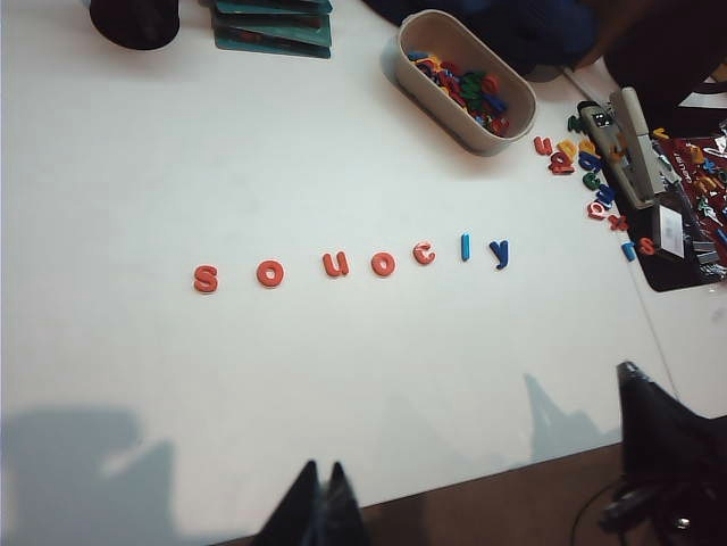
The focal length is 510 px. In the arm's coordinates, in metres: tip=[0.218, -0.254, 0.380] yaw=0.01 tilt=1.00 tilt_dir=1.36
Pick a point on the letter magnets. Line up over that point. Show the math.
Letter magnets: pixel (343, 265)
Going straight down, the gripper lands at: (204, 517)
Error right in the picture ≈ 0.095 m
Error up in the picture ≈ 0.226 m
Picture right, in the arm's axes = (cos(yaw), sin(yaw)) = (cos(0.01), sin(0.01)) = (1.000, 0.010)
Picture up, in the arm's axes = (-sin(yaw), cos(yaw)) = (-0.010, 1.000)
Move = error right · picture right + error up · picture up = 0.095 · (1.000, 0.010) + 0.226 · (-0.010, 1.000) = (0.093, 0.227) m
New position = tip + move = (0.218, -0.254) + (0.093, 0.227) = (0.311, -0.027) m
Distance to move = √(0.093² + 0.227²) = 0.245 m
Already lined up (within 0.02 m)? 0.245 ≥ 0.02, so no
